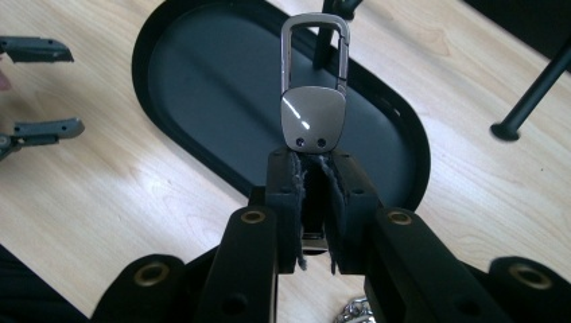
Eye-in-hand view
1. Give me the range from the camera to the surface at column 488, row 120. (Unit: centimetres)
Estimated at 28.5 cm.
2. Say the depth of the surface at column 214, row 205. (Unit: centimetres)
Close to 28.6 cm.
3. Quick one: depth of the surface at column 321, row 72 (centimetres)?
Roughly 28.7 cm from the viewpoint.
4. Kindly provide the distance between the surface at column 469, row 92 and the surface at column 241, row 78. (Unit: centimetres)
It comes to 22.5 cm.
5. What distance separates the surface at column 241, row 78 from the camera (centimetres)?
It's 28.9 cm away.
